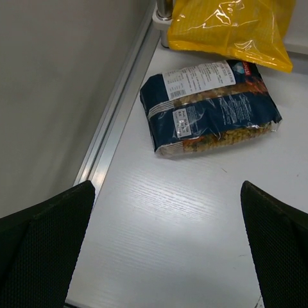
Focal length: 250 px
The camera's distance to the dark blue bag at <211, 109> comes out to 35 centimeters.
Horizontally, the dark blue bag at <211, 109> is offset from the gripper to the right.
